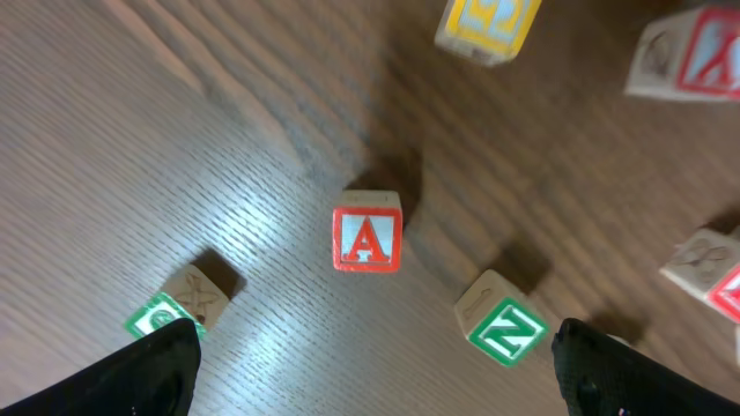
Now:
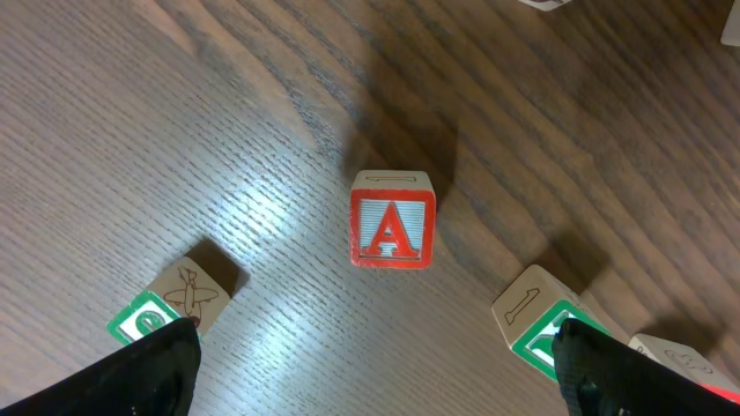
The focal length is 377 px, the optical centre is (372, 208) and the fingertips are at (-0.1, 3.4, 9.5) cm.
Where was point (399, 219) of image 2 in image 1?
[373, 231]
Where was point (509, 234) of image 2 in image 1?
[467, 243]
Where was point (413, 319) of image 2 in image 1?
[387, 317]
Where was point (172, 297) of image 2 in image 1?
[182, 298]
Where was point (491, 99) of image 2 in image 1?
[450, 134]
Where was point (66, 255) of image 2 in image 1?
[84, 264]
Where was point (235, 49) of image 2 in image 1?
[239, 91]
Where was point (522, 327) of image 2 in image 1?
[476, 320]
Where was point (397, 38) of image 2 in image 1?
[372, 86]
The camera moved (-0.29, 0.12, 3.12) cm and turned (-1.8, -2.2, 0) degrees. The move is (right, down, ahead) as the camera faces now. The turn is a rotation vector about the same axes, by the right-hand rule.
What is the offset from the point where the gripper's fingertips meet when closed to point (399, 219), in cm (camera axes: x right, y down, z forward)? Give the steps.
Match in image 1: (373, 231)
Lens distortion: small
With the camera's turn undone = (373, 231) rotated by (1.8, 2.2, 0) degrees = (387, 219)
Parallax in x = 387 - 399 = -12 px
Pixels from centre = 387 - 372 = 15 px
Depth = (focal length * move right - pixels from centre * move ahead) / parallax = (377 * (-0.29) - 15 * 3.12) / (-12) = (-109.33 - 46.8) / (-12) = -156.13 / (-12) = 13.0 cm
Right of the camera = (x - centre x) * depth / focal length = (399 - 372) * 13.0 / 377 = 0.9 cm
Down from the camera = (y - centre y) * depth / focal length = (219 - 208) * 13.0 / 377 = 0.4 cm
From the fingertips = (right, down, depth) - fingertips = (0.9, 0.4, 13.0) - (-0.1, 3.4, 9.5) = (1.0, -3.0, 3.5) cm
If I closed now, would that point be between the fingertips? no
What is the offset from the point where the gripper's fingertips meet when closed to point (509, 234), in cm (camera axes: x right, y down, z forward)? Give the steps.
Match in image 1: (467, 243)
Lens distortion: small
With the camera's turn undone = (467, 243) rotated by (1.8, 2.2, 0) degrees = (482, 231)
Parallax in x = 482 - 509 = -27 px
Pixels from centre = 482 - 372 = 110 px
Depth = (focal length * move right - pixels from centre * move ahead) / parallax = (377 * (-0.29) - 110 * 3.12) / (-27) = (-109.33 - 343.2) / (-27) = -452.53 / (-27) = 16.8 cm
Right of the camera = (x - centre x) * depth / focal length = (509 - 372) * 16.8 / 377 = 6.1 cm
Down from the camera = (y - centre y) * depth / focal length = (234 - 208) * 16.8 / 377 = 1.2 cm
From the fingertips = (right, down, depth) - fingertips = (6.1, 1.2, 16.8) - (-0.1, 3.4, 9.5) = (6.2, -2.2, 7.3) cm
If I closed now, would that point be between the fingertips? no
